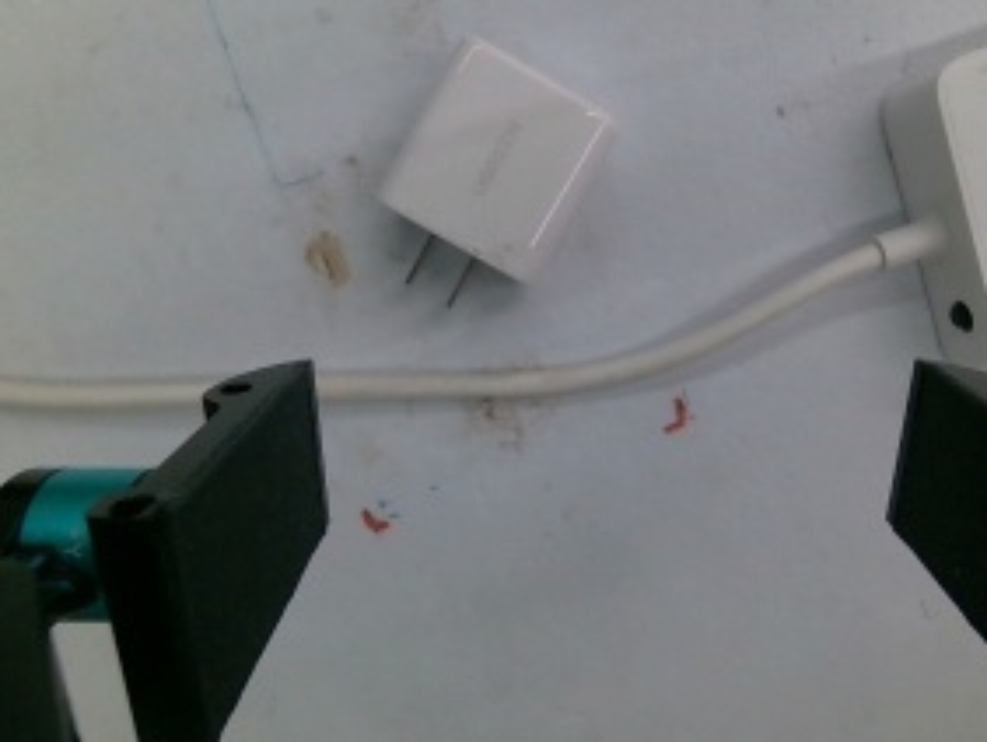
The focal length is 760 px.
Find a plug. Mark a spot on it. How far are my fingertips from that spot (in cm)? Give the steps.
Where the fingertips would meet: at (607, 446), depth ≈ 11.4 cm
Plug: at (498, 155), depth ≈ 19.3 cm
Ahead = object depth − fingertip depth = 19.3 − 11.4 = 7.9 cm
Right of the fingertips ≈ -2.1 cm
Down from the fingertips ≈ -6.8 cm
Straight-line distance = √(ahead² + right² + down²) = √(7.9² + (-2.1)² + (-6.8)²) = 10.6 cm
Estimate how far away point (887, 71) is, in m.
0.218
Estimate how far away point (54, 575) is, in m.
0.075
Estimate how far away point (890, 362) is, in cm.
22.8
